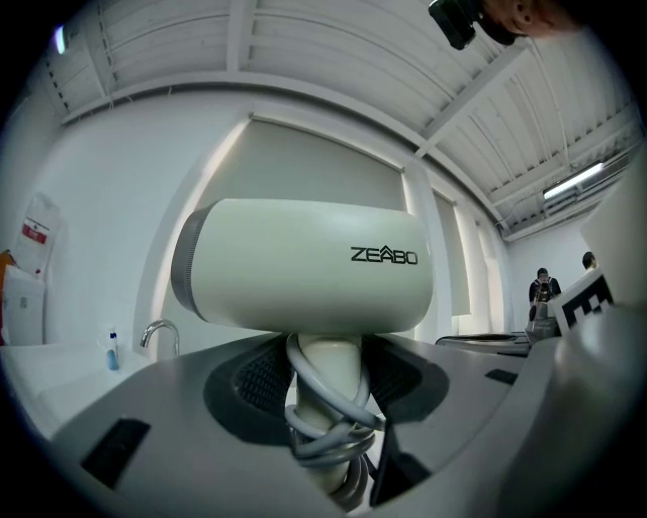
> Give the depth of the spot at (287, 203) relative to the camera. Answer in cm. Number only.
7
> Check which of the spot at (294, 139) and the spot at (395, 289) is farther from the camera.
spot at (294, 139)
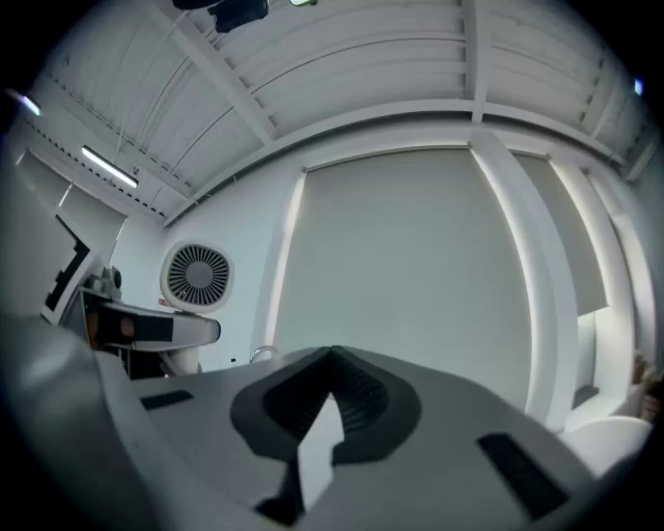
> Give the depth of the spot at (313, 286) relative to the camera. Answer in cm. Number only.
93
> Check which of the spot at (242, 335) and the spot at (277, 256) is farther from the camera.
spot at (277, 256)
